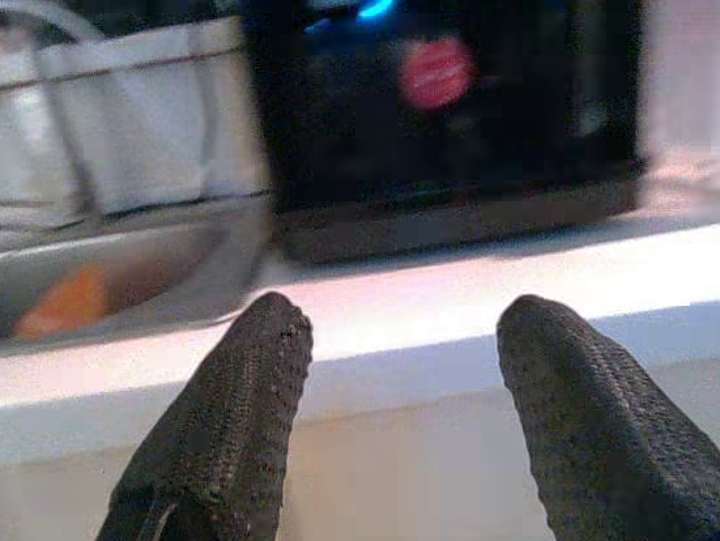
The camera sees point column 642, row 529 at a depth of 2.3 inches.
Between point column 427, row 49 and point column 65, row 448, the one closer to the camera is point column 65, row 448.
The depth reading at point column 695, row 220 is 14.6 inches.
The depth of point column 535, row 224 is 15.0 inches.
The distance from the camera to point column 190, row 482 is 2.3 inches.
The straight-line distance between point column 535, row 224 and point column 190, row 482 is 14.1 inches.
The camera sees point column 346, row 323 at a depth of 11.4 inches.
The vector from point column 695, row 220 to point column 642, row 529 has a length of 14.9 inches.
